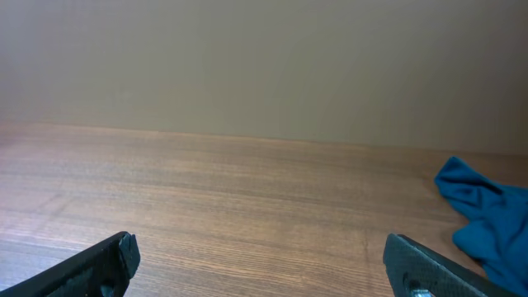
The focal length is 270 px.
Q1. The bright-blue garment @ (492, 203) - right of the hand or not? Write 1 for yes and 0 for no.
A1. 1

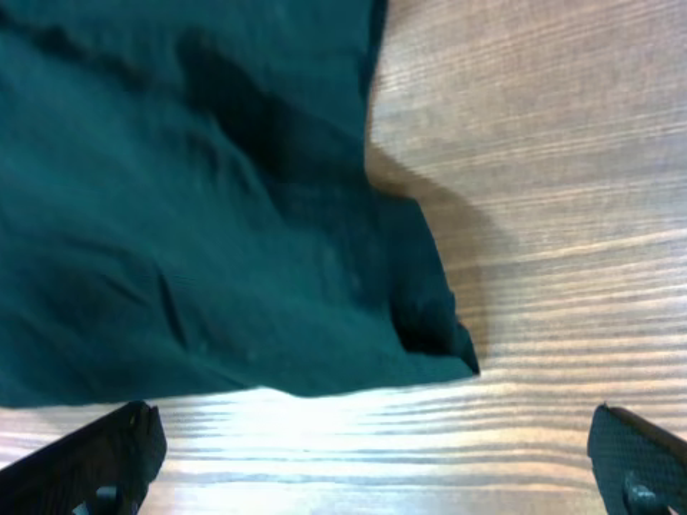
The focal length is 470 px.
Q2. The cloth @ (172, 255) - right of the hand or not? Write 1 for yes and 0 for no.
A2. 0

